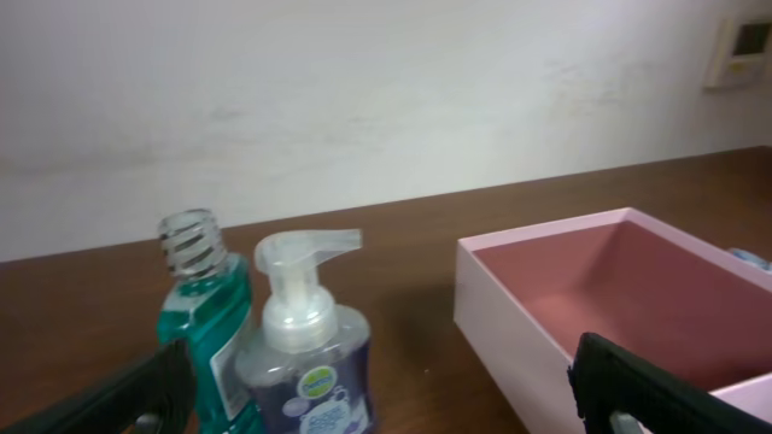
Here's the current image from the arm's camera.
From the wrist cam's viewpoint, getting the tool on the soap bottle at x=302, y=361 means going down.
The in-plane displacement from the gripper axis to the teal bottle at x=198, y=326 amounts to 105 mm to the left and 79 mm down.
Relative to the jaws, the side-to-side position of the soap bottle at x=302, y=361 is 47 mm to the left.
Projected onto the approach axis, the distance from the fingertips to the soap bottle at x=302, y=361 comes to 91 mm.
